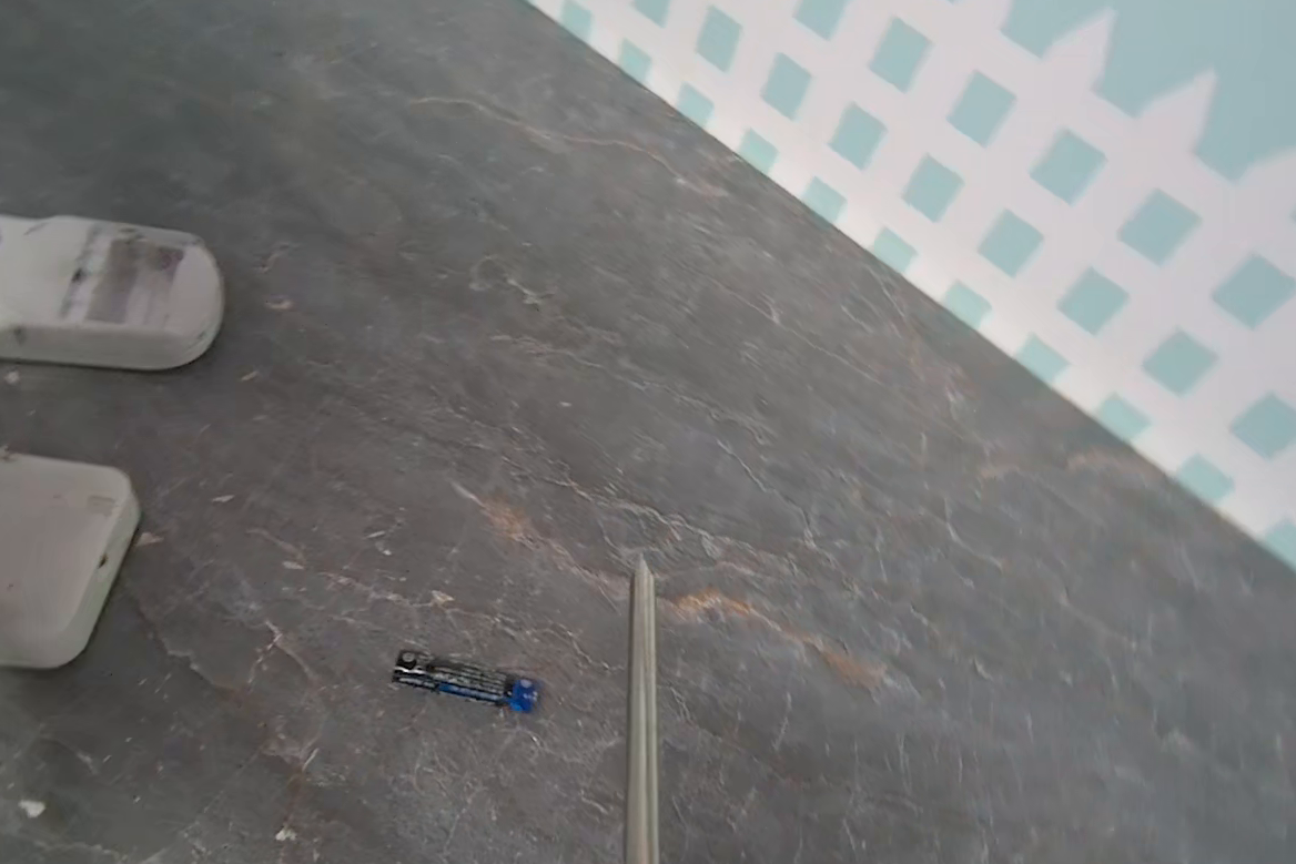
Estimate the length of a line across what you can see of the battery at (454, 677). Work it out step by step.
Physical span ≈ 4.5 cm
Endpoints: (395, 664), (537, 697)
Span in the image = √((537 − 395)² + (697 − 664)²) = 146 px
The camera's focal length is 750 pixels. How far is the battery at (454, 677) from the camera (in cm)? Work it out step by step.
Depth = focal length × physical span / span in the image = 750 × 4.5 / 146 = 23.1 cm
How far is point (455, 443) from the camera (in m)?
0.290
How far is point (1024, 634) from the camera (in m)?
0.327
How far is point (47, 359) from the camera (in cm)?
25.4
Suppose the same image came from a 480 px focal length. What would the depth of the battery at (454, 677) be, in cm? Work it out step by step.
Depth = focal length × physical span / span in the image = 480 × 4.5 / 146 = 14.8 cm
